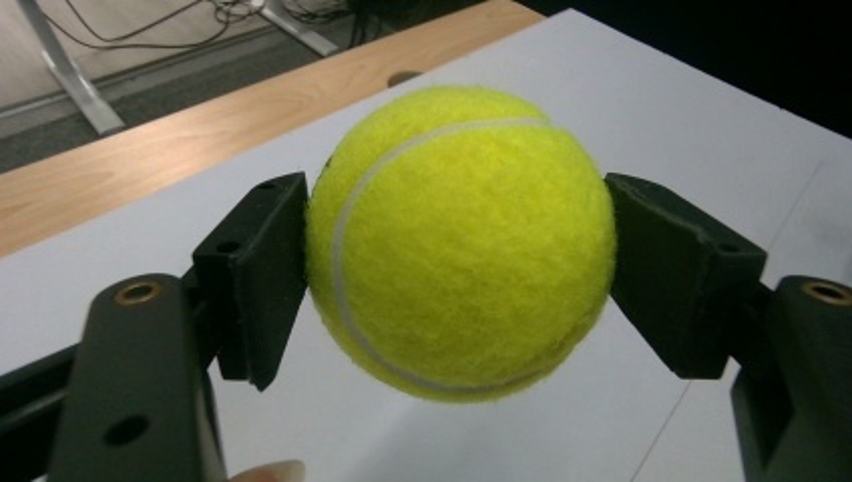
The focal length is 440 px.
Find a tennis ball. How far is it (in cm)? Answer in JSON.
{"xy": [461, 242], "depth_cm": 7.8}
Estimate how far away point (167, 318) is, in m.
0.067
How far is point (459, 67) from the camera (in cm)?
41.8
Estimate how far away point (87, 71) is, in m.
1.507
